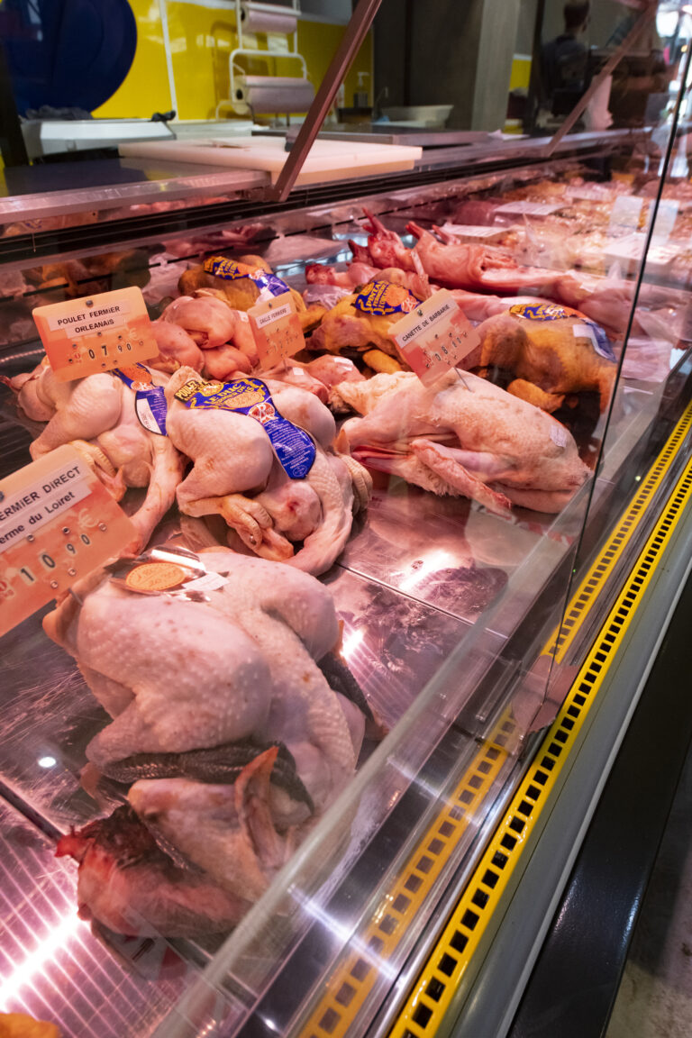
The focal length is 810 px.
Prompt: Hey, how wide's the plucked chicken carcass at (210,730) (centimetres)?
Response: around 19.1 cm

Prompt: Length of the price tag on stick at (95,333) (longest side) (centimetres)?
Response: around 11.8 cm

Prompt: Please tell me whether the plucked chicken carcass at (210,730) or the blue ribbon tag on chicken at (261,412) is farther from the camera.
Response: the blue ribbon tag on chicken

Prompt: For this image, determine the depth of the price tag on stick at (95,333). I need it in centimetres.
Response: around 87.4 cm

